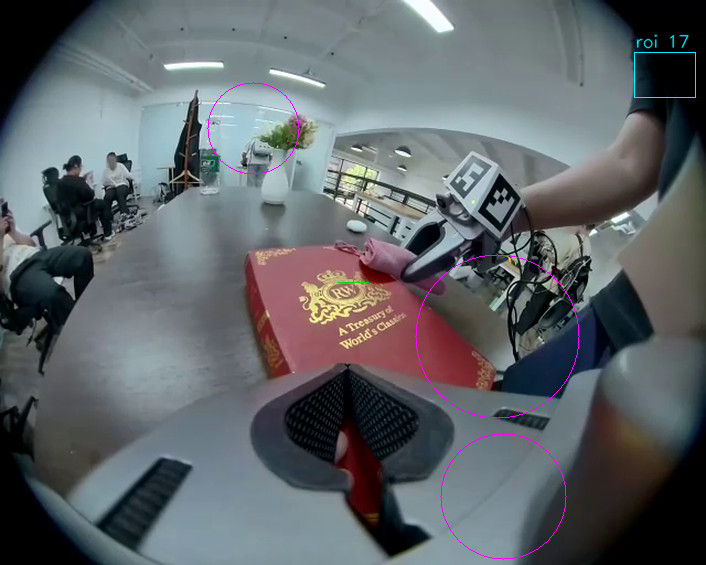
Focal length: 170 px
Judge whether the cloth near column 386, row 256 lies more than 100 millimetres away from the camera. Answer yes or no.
Yes.
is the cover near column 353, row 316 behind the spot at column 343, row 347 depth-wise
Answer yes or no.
Yes.
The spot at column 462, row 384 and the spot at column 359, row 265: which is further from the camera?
The spot at column 359, row 265.
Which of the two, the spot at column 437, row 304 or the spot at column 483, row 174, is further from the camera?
The spot at column 437, row 304.
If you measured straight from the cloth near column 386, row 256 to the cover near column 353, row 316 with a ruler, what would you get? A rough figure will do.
107 millimetres.
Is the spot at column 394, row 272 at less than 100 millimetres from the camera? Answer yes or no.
No.
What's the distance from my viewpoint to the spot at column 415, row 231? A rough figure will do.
256 millimetres.
